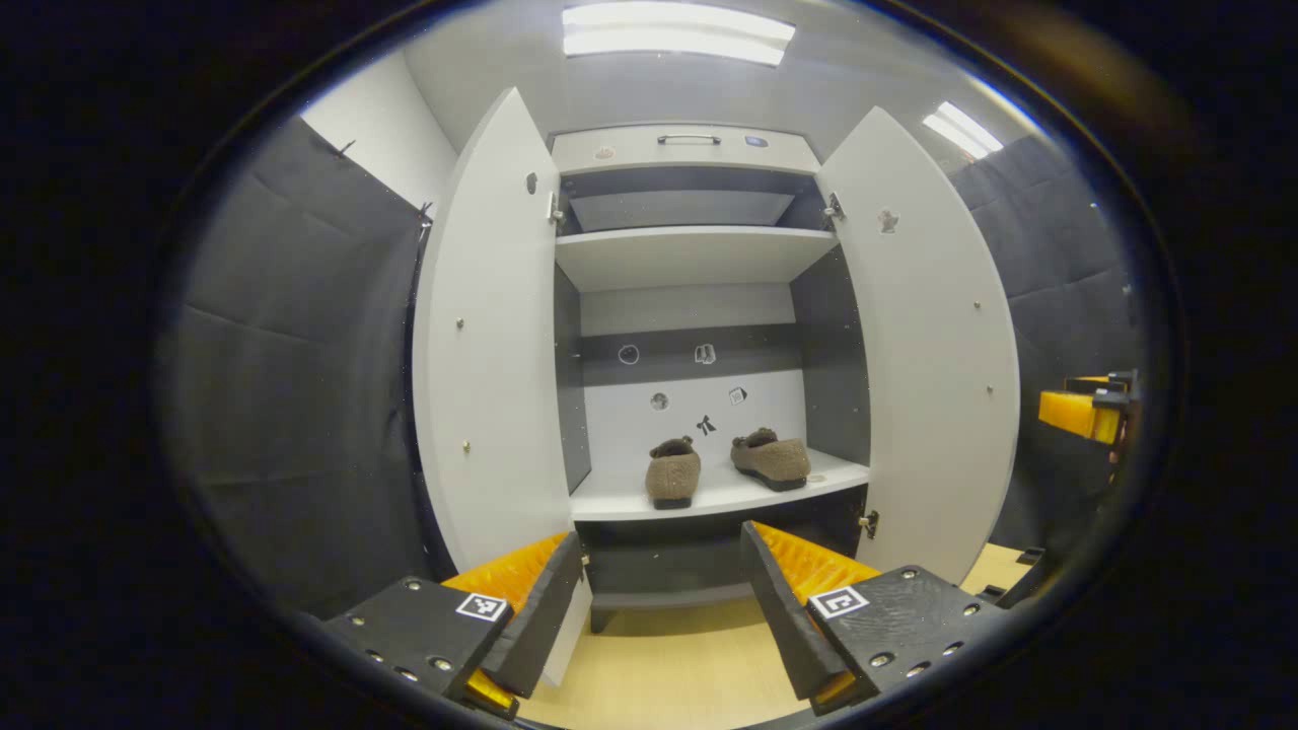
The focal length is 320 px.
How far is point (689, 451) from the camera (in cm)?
52.7
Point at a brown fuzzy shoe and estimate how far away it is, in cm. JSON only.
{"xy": [673, 467], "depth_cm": 43.2}
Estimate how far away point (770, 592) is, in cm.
9.2
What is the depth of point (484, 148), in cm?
20.0
